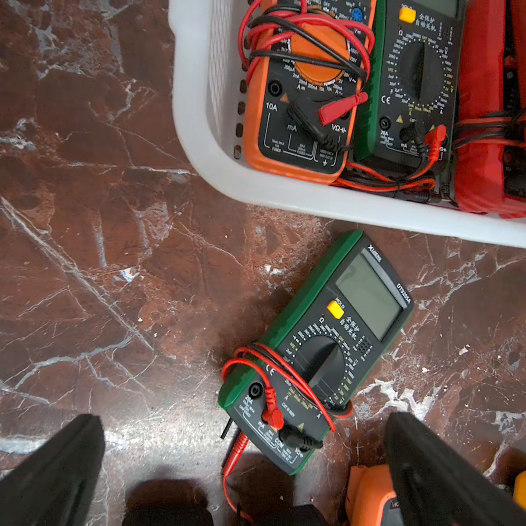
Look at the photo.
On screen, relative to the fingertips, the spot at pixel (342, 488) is lower.
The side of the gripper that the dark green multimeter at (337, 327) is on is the right.
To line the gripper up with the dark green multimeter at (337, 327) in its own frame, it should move 7.2 cm right and 5.5 cm down.
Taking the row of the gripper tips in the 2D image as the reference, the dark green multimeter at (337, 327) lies above it.
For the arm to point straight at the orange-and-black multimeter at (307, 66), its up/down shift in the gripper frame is 10.8 cm up.
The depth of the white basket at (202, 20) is 12.2 cm.
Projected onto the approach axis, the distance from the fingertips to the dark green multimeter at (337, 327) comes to 11.7 cm.
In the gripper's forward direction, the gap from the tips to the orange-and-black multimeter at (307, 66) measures 16.7 cm.
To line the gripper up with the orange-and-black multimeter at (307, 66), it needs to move 4.3 cm right.
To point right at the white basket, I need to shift 1.7 cm left and 11.6 cm up.
